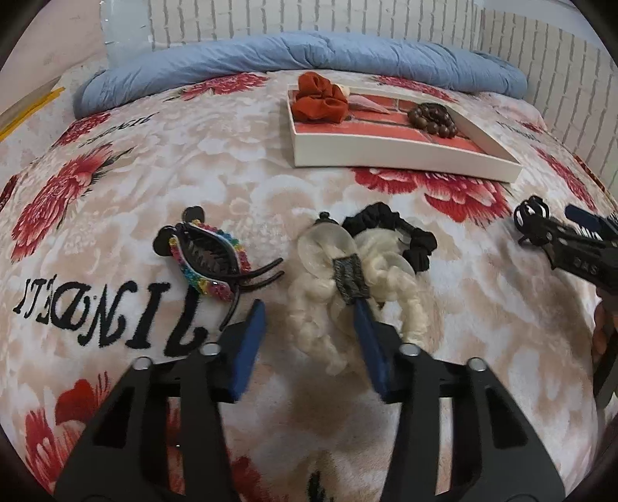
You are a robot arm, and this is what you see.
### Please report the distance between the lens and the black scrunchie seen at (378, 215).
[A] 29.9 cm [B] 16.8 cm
B

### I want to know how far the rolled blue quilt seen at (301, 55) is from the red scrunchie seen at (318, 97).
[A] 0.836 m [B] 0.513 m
B

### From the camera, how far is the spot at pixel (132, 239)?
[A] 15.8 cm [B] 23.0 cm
A

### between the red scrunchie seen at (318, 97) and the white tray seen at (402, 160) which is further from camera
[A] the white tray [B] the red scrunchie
B

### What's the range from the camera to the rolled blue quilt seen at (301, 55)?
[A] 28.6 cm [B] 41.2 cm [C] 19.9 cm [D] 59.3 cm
D

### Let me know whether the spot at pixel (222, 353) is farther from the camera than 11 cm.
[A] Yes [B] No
B

